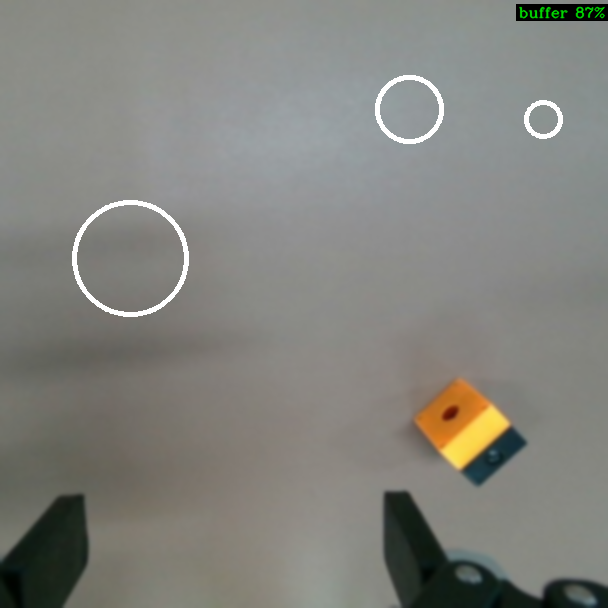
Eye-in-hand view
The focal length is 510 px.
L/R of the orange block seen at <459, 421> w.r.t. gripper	Right.
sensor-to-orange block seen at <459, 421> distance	20.5 in.
